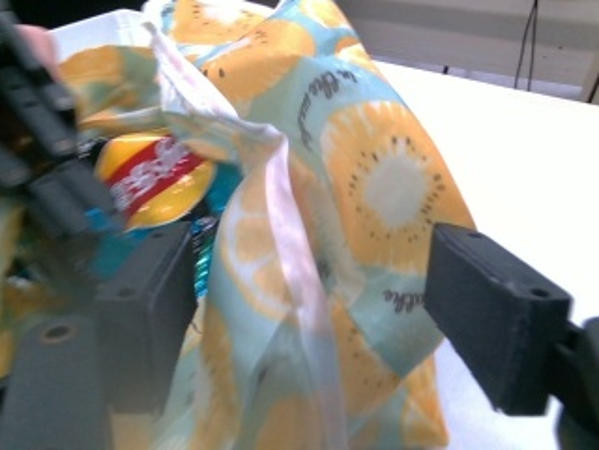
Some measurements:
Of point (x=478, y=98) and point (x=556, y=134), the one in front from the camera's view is point (x=556, y=134).
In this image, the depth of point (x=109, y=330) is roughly 7 centimetres.
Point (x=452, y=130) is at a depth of 40 centimetres.
